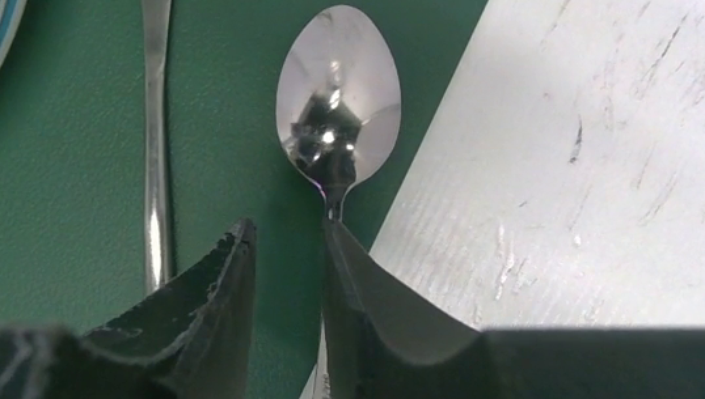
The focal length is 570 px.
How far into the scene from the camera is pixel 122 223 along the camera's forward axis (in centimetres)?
17.2

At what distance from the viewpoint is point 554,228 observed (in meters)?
0.180

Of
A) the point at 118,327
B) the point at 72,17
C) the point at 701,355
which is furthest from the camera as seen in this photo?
the point at 72,17

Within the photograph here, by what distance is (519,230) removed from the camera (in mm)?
180

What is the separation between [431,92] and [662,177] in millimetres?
74

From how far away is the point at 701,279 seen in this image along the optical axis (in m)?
0.184

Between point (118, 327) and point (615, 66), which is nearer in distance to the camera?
point (118, 327)

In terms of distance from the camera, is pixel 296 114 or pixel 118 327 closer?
pixel 118 327

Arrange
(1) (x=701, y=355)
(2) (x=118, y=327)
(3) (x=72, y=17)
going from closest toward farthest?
(1) (x=701, y=355), (2) (x=118, y=327), (3) (x=72, y=17)

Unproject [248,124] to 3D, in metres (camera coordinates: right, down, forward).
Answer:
(-0.032, -0.023, 0.172)

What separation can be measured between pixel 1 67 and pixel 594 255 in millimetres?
193

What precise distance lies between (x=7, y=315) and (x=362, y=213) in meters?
0.119

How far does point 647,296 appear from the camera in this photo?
0.602 ft

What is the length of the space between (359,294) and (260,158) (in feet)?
0.289

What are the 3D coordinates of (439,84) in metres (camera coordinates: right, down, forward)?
(0.026, -0.035, 0.174)

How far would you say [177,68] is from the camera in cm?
16.9

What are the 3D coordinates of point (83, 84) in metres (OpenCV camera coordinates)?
(-0.084, -0.036, 0.167)

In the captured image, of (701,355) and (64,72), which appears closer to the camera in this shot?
(701,355)

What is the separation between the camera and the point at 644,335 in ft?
0.123

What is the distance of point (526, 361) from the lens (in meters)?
0.035

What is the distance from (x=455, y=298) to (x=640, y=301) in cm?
5.6

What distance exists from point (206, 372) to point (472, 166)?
0.127m

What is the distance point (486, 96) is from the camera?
0.575ft
